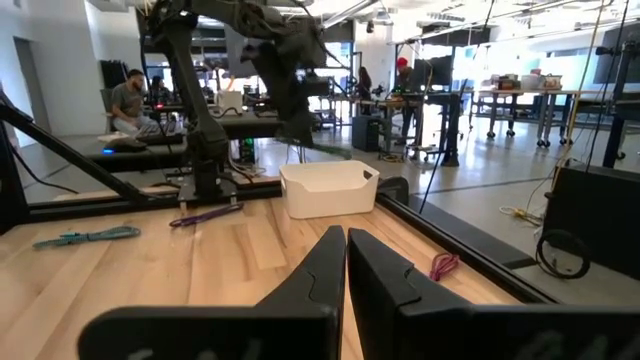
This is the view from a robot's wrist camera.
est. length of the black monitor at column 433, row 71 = 19 inches.
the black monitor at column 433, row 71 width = 13 inches.
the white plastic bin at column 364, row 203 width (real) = 7 inches.
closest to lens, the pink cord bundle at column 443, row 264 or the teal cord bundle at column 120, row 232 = The pink cord bundle.
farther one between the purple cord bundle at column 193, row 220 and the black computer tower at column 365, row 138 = The black computer tower.
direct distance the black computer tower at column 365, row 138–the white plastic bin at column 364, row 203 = 169 inches.
